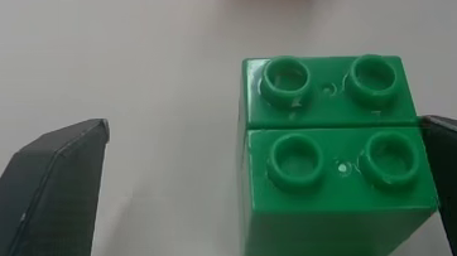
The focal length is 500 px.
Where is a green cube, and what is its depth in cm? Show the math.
Pixel: (338, 187)
Endpoints: (241, 160), (426, 160)
Size in pixels = 426 - 241 = 185 px
Actual size: about 3.2 cm
Depth = focal length * actual size / size in pixels = 500 * 3.2 / 185 = 8.6 cm
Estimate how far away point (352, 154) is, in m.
0.087
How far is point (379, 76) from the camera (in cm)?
9.7
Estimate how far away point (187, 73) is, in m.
0.142
